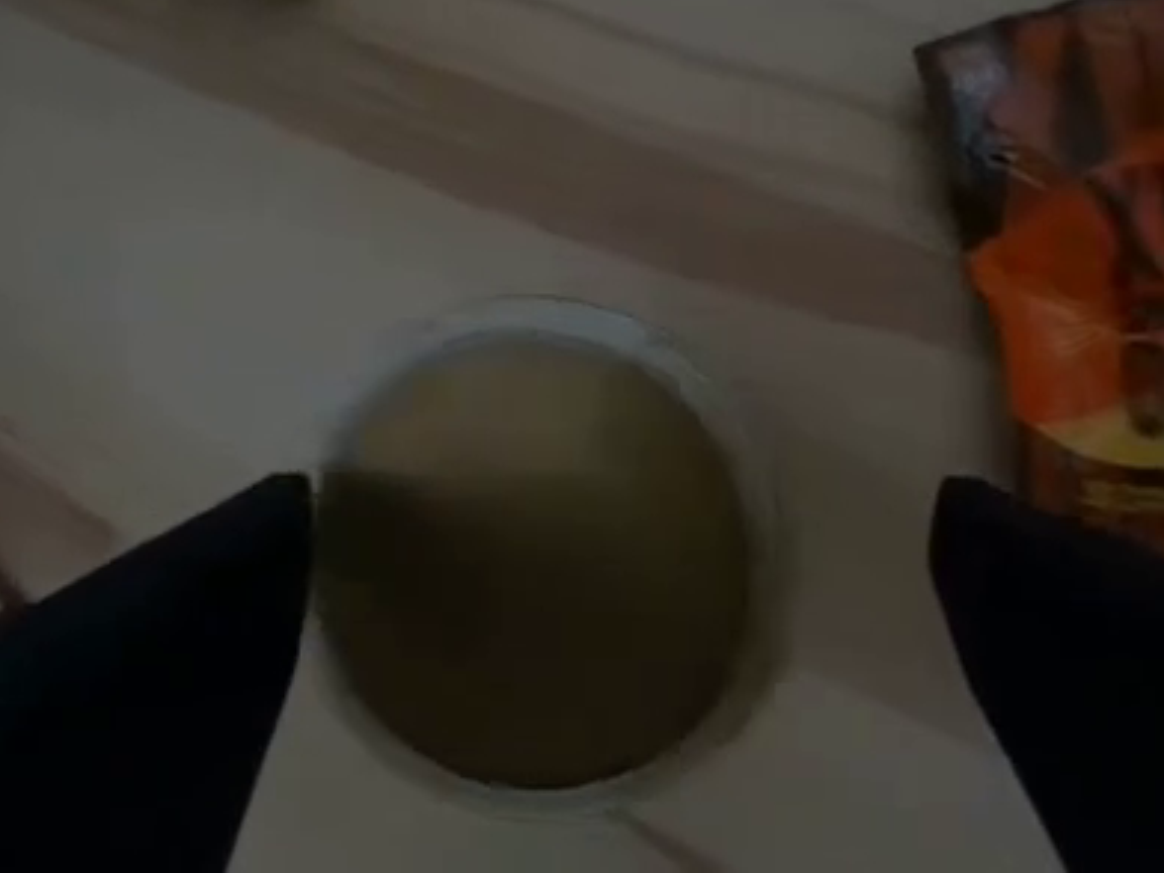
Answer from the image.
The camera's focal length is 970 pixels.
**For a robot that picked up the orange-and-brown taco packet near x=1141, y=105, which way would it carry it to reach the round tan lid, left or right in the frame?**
left

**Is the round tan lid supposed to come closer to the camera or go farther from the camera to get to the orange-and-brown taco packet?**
farther

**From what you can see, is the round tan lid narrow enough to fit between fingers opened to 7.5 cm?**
Yes

